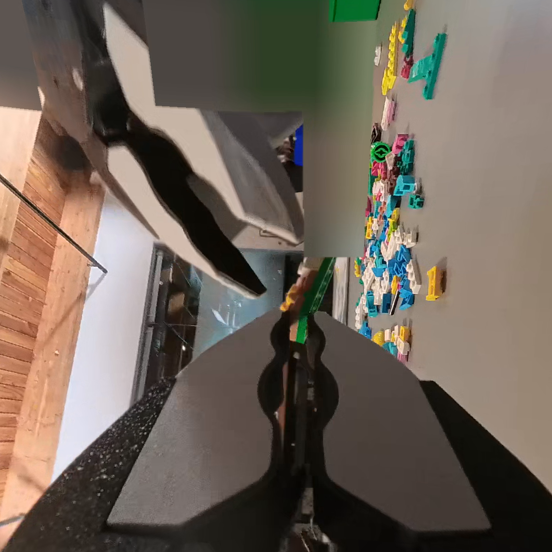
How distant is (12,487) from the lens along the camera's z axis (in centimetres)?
351.2

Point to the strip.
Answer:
(310, 302)

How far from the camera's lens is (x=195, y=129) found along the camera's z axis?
5.27 inches

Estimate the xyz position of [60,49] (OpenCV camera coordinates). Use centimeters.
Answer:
(-8.0, -8.1, 16.9)

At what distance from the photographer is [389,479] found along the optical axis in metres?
0.065

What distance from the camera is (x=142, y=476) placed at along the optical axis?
0.067 meters

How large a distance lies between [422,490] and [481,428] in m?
0.023

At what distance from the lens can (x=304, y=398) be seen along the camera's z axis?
257.5 cm

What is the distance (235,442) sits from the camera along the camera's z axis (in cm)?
7.4

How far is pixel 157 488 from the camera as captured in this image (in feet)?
0.211

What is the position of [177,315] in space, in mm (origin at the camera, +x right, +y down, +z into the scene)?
(-1080, 497, 4396)

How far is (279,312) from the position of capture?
0.123 m
